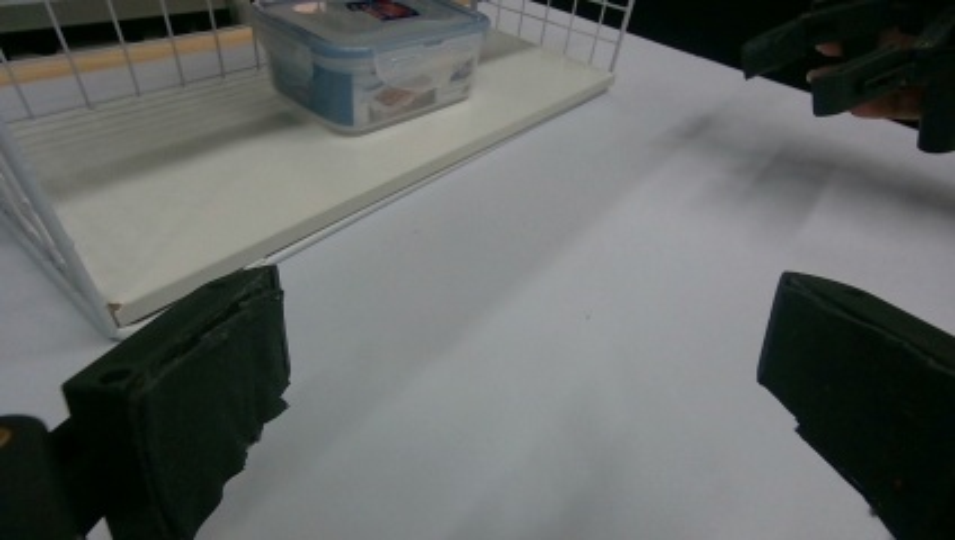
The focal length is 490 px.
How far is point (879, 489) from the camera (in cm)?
7.0
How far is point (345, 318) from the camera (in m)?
0.199
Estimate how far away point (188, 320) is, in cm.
6.8
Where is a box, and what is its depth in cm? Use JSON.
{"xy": [372, 59], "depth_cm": 25.1}
